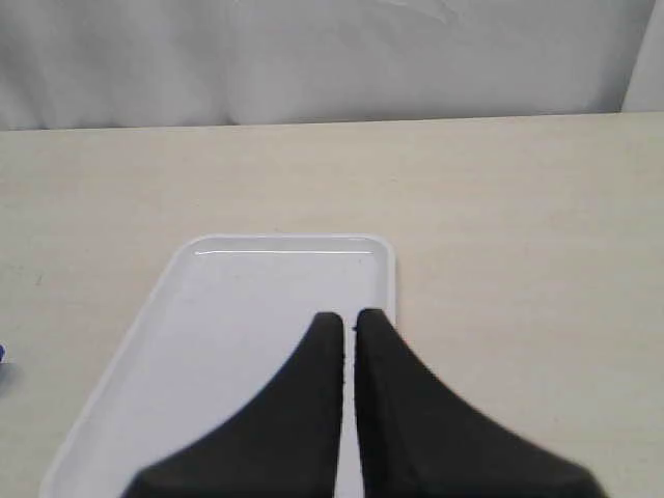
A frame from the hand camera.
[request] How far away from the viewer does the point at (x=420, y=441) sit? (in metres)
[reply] I'd estimate 0.063 meters.
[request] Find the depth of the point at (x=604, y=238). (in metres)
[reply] About 0.435 meters from the camera.
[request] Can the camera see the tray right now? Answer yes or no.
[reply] Yes
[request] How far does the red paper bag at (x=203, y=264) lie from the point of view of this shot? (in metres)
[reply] I can't tell, because I don't see any red paper bag.
